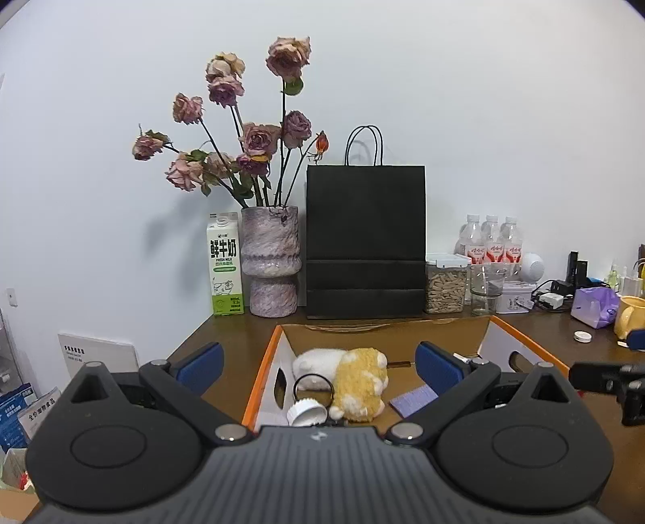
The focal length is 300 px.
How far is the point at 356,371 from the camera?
12.47 inches

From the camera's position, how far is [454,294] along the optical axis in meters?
0.64

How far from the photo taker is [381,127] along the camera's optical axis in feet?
2.22

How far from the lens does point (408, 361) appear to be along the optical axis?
1.410ft

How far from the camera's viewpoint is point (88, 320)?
0.81m

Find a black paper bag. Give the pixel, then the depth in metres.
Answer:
(365, 241), 0.623 metres

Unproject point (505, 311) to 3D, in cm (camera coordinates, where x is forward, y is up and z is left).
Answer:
(61.2, -10.0, -43.8)

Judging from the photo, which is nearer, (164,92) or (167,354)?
(164,92)

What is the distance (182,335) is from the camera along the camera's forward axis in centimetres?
80.0

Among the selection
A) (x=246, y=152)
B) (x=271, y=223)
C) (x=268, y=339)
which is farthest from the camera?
(x=271, y=223)

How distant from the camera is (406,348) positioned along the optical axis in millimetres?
424

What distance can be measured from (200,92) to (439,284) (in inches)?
30.86

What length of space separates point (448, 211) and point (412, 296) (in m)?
0.25

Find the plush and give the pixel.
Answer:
(355, 382)

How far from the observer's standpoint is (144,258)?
0.76m

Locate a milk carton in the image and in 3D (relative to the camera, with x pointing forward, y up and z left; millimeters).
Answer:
(224, 264), at (653, 11, 214)

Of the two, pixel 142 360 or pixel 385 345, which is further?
pixel 142 360

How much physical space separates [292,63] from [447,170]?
0.48m

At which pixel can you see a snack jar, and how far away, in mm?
(445, 284), 633 mm

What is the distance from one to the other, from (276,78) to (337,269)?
0.52 m

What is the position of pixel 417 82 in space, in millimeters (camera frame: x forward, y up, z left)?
(647, 490, -255)
